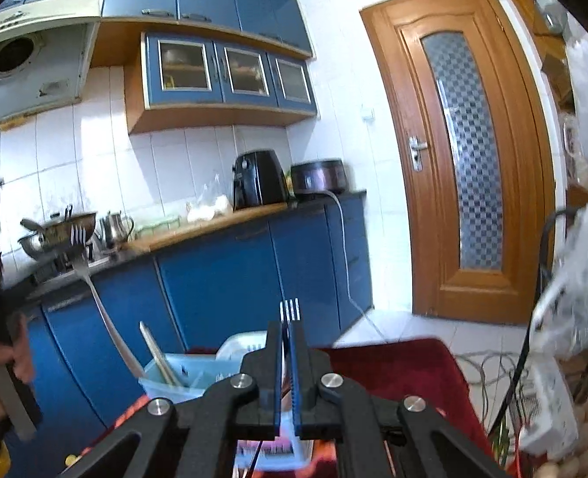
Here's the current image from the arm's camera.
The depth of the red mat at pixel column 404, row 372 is 38 cm.
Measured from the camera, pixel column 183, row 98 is 96 cm away.
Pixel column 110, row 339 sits 60 cm from the camera.
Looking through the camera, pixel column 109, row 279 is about 61 cm away.
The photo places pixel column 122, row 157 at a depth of 105 cm.
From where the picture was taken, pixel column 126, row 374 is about 62 cm away.
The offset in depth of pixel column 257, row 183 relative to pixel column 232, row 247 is 31 cm.
